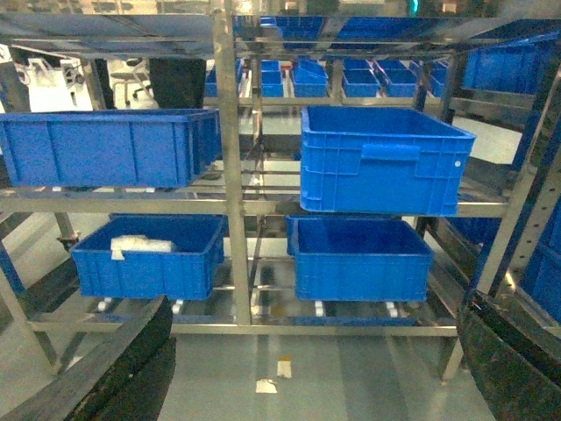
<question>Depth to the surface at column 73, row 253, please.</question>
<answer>106.0 cm</answer>
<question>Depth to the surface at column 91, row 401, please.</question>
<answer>6.5 cm</answer>
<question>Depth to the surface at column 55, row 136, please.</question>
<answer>82.2 cm</answer>
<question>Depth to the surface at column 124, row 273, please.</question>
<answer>108.3 cm</answer>
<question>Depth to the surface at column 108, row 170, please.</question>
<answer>85.1 cm</answer>
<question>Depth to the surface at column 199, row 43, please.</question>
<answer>96.2 cm</answer>
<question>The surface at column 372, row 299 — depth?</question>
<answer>111.3 cm</answer>
